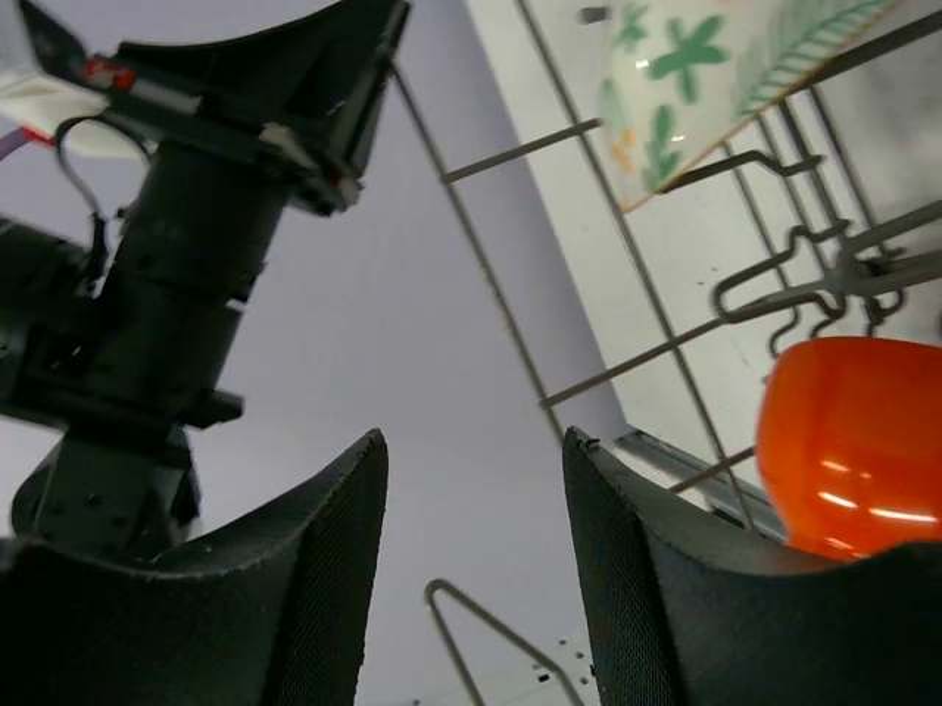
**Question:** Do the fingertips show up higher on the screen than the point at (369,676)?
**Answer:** Yes.

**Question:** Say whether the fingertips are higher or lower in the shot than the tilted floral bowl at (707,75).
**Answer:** The fingertips are lower in the shot.

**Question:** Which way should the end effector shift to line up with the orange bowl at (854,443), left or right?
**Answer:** Pretty sure it's right.

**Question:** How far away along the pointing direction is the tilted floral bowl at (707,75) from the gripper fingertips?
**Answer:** Approx. 4.6 cm.

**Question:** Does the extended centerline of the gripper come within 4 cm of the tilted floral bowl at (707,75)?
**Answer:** no

